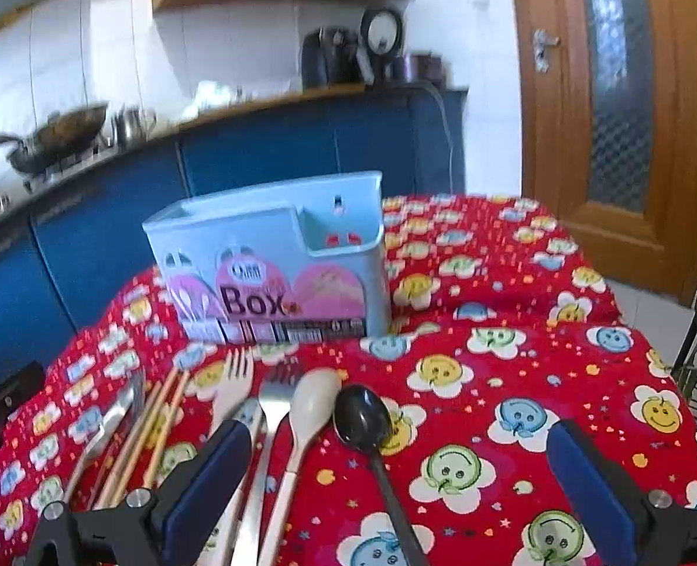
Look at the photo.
the black spoon @ x=364, y=429 depth from viewpoint: 17.0cm
the blue box @ x=274, y=259 distance from viewpoint: 24.0cm
which farther the white spoon @ x=309, y=411 vs pixel x=565, y=250: Pixel x=565, y=250
the worktop @ x=514, y=382 depth from viewpoint: 19.0cm
